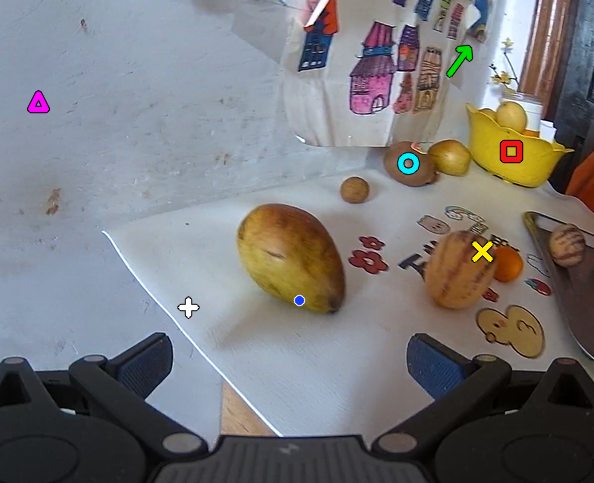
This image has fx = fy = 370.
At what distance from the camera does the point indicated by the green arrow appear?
0.530 metres
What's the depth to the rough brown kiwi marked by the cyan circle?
0.426 metres
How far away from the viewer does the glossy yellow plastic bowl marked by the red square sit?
0.523 metres
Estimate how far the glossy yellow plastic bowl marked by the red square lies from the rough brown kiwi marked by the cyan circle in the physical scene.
0.248 metres
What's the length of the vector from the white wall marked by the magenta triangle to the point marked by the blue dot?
0.205 metres
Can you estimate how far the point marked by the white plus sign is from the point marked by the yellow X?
0.187 metres
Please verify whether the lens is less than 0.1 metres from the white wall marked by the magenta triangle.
Nope
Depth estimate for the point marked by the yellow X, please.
0.219 metres
